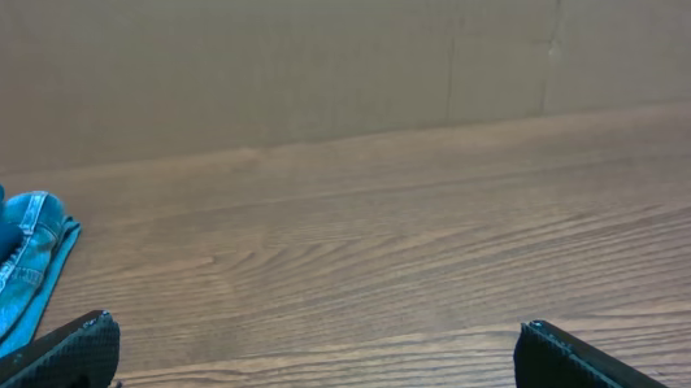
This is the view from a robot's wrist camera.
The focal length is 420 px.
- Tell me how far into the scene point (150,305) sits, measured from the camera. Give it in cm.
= 34.4
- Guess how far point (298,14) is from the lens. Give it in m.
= 0.542
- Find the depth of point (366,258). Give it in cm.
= 38.5
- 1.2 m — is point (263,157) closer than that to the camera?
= yes
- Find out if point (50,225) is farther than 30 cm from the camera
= yes
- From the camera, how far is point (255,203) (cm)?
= 48.0
